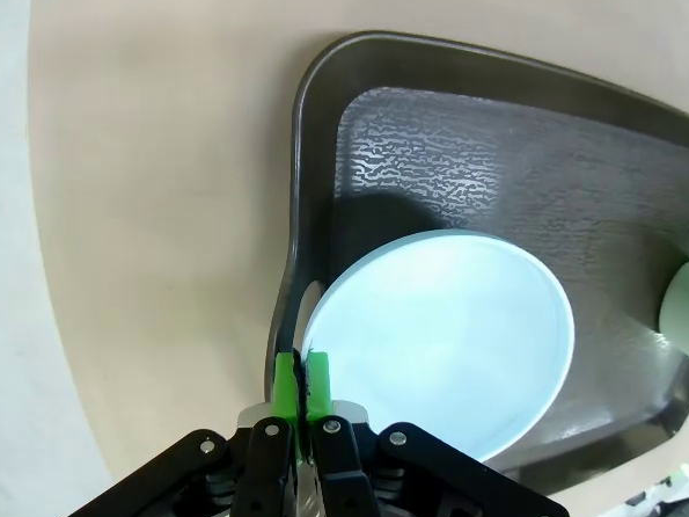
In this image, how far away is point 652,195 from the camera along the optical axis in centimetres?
21.9

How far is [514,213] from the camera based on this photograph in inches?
7.85

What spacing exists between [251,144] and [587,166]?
175 millimetres

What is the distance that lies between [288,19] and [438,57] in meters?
0.063

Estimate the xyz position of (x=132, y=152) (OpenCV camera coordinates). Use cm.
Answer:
(-9.0, -4.6, 16.0)

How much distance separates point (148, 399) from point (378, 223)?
153 mm

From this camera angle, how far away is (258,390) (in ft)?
0.700

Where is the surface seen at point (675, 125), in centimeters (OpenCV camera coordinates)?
(20.3, -8.1, 19.1)

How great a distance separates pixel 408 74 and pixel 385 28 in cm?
2.4

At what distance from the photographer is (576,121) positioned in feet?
0.624

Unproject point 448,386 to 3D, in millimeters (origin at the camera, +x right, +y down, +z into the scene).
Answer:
(51, 62, 193)

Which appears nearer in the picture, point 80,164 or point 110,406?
point 80,164

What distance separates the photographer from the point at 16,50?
0.427 feet

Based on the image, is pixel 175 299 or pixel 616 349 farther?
pixel 616 349

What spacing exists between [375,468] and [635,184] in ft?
0.741

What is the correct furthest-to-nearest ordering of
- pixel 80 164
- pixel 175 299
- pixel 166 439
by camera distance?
pixel 166 439, pixel 175 299, pixel 80 164

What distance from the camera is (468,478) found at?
0.292ft

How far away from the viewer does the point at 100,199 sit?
164mm

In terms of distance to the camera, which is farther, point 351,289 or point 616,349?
point 616,349

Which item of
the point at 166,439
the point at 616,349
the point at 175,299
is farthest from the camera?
the point at 616,349

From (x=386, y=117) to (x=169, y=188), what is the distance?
9.8 cm

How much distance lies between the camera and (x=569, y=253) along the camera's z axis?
217 millimetres

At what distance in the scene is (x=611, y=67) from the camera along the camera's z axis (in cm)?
18.8
